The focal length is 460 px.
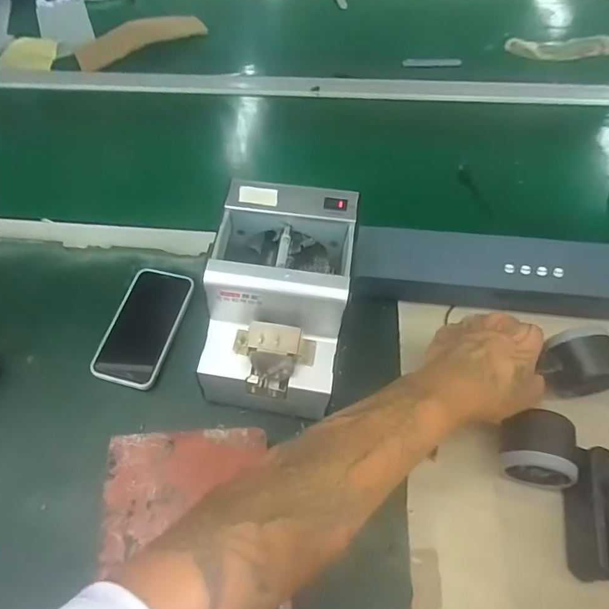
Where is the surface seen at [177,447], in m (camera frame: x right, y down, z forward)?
(-0.118, 0.131, 0.403)

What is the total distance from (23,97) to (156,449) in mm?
1243

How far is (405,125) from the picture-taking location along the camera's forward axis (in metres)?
0.747

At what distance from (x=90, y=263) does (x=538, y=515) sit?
53.8 centimetres

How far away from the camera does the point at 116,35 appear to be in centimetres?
81.2

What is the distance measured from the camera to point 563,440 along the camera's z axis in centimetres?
42.8

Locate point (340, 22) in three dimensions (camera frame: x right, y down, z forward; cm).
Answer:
(6.5, -58.2, 98.7)

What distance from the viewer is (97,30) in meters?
0.896

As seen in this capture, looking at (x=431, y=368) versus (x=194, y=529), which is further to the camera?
(x=431, y=368)

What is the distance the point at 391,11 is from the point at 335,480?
102.8 cm

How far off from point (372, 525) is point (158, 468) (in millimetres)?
199

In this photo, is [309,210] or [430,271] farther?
[430,271]

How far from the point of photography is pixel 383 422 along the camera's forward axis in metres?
0.326

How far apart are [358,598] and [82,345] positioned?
0.367 meters

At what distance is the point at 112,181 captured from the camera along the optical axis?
1.481 metres

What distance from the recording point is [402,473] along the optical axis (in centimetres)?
32.4

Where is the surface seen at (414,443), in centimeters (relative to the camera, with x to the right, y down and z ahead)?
(7.4, 9.8, 33.0)

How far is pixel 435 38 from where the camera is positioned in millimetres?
1044

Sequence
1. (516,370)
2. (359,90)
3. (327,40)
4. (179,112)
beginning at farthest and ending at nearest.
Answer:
(179,112) → (327,40) → (359,90) → (516,370)

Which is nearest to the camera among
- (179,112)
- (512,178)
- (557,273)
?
(557,273)

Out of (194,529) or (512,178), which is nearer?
(194,529)

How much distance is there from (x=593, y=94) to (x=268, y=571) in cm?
84.3

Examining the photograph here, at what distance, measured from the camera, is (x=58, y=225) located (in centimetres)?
60.6
